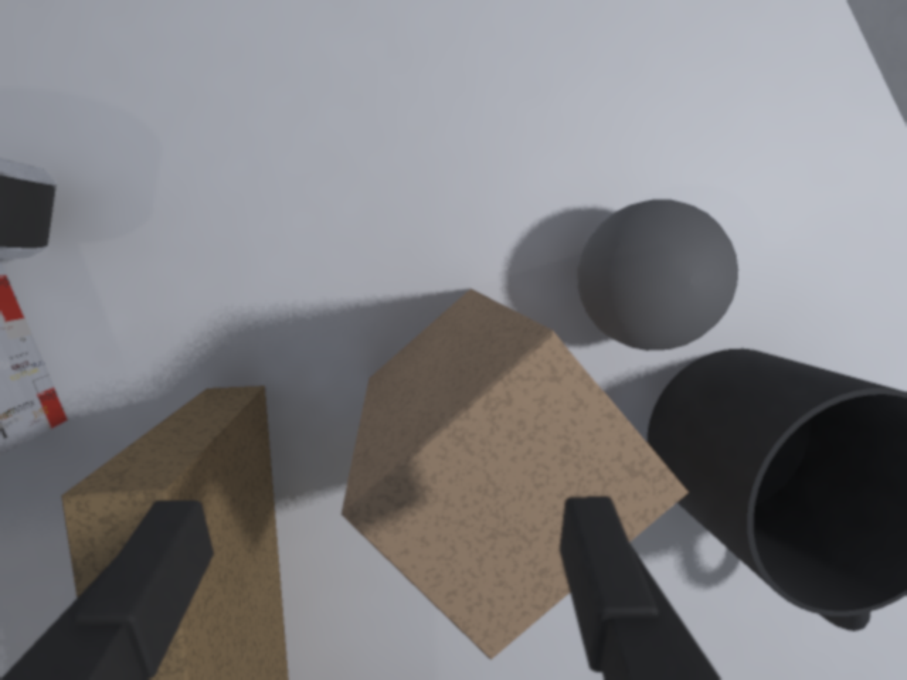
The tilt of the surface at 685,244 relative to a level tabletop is 24°.
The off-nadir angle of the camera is 11°.
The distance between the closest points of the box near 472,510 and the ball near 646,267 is 3.0 cm.
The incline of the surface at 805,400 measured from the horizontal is 90°.
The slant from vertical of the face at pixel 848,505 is 0°.
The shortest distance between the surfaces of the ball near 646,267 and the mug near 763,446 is 2.8 cm.
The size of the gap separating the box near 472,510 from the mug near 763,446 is 6.4 cm.
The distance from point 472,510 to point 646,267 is 12.7 cm.
